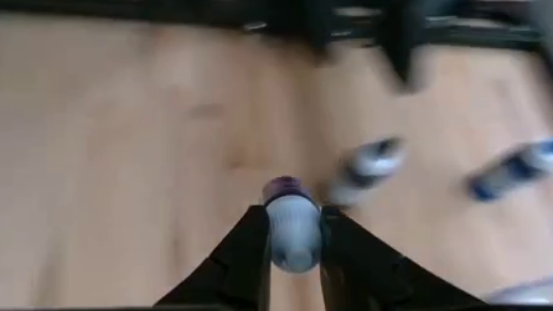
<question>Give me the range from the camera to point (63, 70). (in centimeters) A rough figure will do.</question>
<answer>39 cm</answer>
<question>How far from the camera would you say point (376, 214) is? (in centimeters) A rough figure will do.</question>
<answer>40 cm</answer>
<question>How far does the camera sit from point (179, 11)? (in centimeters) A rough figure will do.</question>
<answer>44 cm</answer>
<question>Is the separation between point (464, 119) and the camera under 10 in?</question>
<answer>no</answer>
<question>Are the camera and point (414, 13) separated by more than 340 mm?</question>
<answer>no</answer>
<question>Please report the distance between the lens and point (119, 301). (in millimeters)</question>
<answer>308 mm</answer>
